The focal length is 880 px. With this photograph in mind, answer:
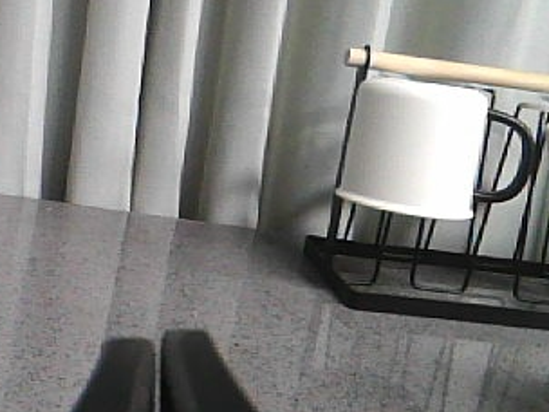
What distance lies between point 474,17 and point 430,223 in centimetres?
18.5

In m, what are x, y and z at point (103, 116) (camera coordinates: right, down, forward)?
(-0.149, -0.078, 0.761)

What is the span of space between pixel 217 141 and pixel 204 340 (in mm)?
694

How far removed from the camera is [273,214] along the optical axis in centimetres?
83.1

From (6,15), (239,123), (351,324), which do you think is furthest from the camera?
(239,123)

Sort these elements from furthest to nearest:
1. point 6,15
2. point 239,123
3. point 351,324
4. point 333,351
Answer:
point 239,123, point 6,15, point 351,324, point 333,351

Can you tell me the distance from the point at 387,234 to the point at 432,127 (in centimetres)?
17.5

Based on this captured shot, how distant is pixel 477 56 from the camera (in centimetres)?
78.6

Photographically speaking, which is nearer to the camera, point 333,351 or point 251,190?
point 333,351

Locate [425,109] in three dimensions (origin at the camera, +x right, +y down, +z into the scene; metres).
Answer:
(0.099, -0.064, 0.600)

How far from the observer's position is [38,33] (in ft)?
2.42

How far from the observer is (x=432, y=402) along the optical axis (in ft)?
1.70

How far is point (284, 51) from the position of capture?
79.3 centimetres

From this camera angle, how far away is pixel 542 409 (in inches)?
21.21

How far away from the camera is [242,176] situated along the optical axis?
80.5cm

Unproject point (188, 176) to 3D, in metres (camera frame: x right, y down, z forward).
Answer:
(-0.080, -0.028, 0.820)

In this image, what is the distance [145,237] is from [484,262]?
0.944ft

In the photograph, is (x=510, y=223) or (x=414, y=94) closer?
(x=414, y=94)

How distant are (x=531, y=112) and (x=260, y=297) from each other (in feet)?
0.78

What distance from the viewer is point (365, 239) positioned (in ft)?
2.52

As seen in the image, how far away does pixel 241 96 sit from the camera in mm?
785

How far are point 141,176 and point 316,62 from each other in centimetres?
18.7

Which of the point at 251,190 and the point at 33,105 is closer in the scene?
the point at 33,105
